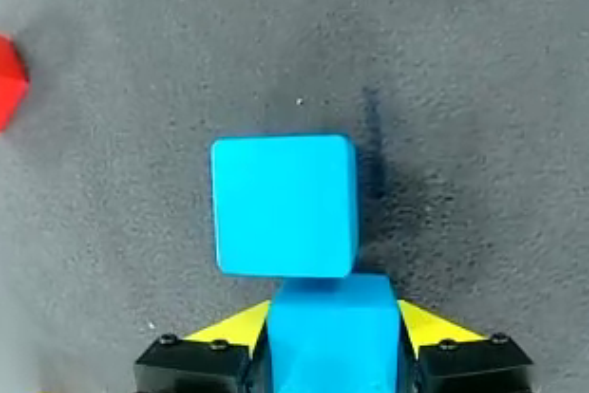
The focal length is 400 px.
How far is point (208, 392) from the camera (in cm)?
6.3
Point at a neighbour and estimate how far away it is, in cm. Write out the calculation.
Position in the image: (282, 205)
Opposite edges: (214, 210), (356, 204)
Size in pixels = √((356 - 214)² + (210 - 204)²) = 142 px
True size ≈ 3.1 cm
Depth = focal length × true size / size in pixels = 400 × 3.1 / 142 = 8.7 cm
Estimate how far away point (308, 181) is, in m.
0.082
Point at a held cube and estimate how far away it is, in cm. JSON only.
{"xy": [333, 346], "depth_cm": 8.4}
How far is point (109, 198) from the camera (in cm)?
11.8
